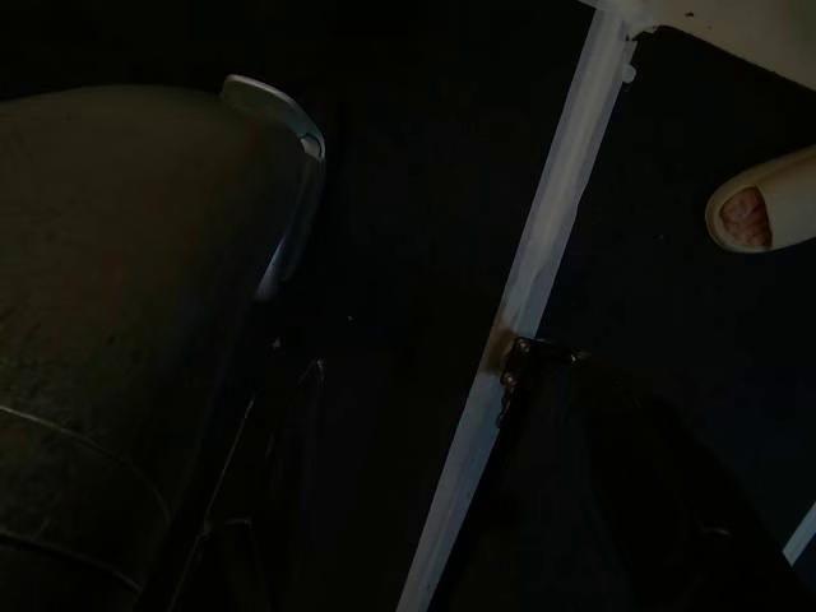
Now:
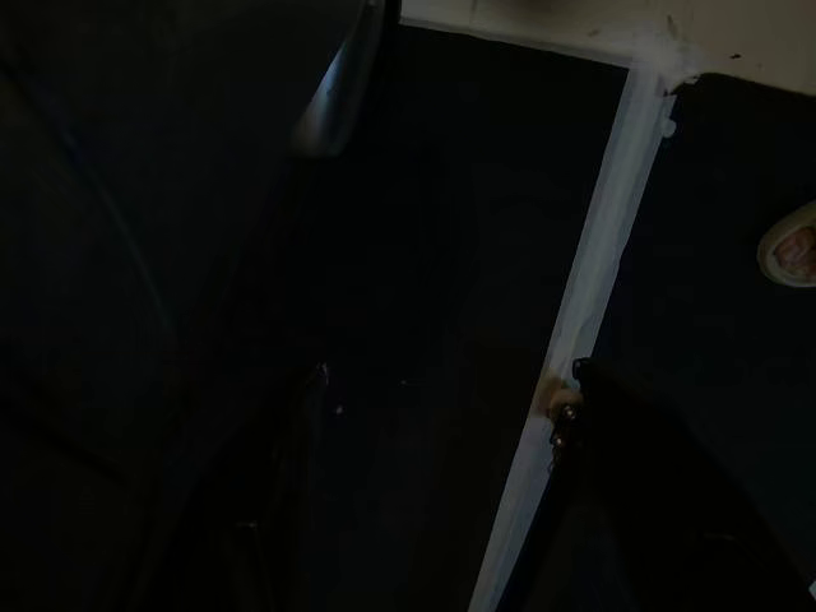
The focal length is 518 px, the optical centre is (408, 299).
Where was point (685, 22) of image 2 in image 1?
out of view
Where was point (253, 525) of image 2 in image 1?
on the gripper
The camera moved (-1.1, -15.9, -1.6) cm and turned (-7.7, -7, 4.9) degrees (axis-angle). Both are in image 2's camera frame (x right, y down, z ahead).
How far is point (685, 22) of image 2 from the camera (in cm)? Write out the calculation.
Match in image 1: out of view, so can't triangulate
Depth by eye ≈ 51.1 cm
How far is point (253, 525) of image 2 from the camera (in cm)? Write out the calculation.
Match in image 1: it moves with the camera, so can't triangulate
Depth by eye ≈ 7.0 cm
